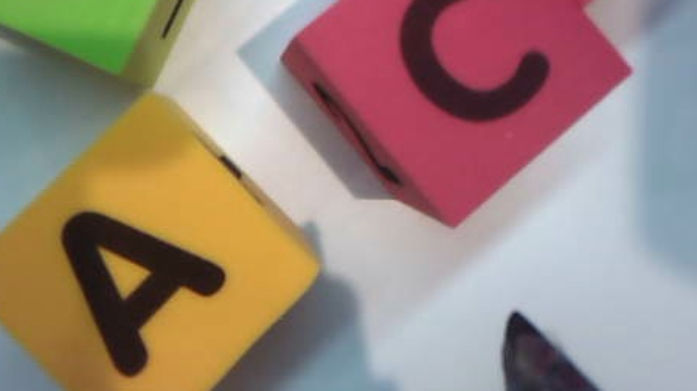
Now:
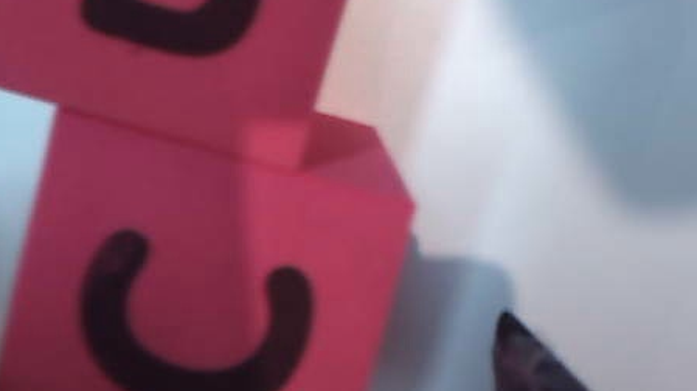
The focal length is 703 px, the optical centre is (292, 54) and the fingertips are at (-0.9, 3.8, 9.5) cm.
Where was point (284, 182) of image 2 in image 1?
[572, 9]
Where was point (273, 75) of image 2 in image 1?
out of view
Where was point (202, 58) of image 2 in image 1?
out of view
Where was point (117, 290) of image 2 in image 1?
[441, 3]
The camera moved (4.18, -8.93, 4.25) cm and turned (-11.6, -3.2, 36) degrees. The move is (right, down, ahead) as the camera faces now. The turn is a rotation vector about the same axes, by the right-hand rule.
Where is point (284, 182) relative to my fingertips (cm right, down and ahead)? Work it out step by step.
Same point in image 1: (572, 9)
Lens distortion: small
Without the rotation = (572, 9) rotated by (11.6, 3.2, -36) degrees = (501, -316)
Disparity in y = -316 − 182 = -498 px
Pixels from centre = -316 − 54 = -370 px
Depth = (focal length × move down − pixels from centre × move ahead) / disparity = (703 × (-8.93) − (-370) × 4.25) / (-498) = (-6277.79 − (-1572.5)) / (-498) = -4705.29 / (-498) = 9.4 cm
Right of the camera = (x − centre x) × depth / focal length = (284 − 292) × 9.4 / 703 = -0.1 cm
Down from the camera = (y − centre y) × depth / focal length = (182 − 54) × 9.4 / 703 = 1.7 cm
Offset = (right, down, depth) − fingertips = (-0.1, 1.7, 9.4) − (-0.9, 3.8, 9.5) = (0.8, -2.1, -0.1) cm
Would closing now pinch that exact spot? no
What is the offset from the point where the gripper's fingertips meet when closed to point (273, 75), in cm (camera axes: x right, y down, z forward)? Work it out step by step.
Same point in image 1: out of view, so can't triangulate
Depth ≈ 9.3 cm
Right of the camera = (x − centre x) × depth / focal length = (273 − 292) × 9.3 / 703 = -0.3 cm
Down from the camera = (y − centre y) × depth / focal length = (75 − 54) × 9.3 / 703 = 0.3 cm
Offset = (right, down, depth) − fingertips = (-0.3, 0.3, 9.3) − (-0.9, 3.8, 9.5) = (0.6, -3.5, -0.2) cm
Would closing now pinch that exact spot? no
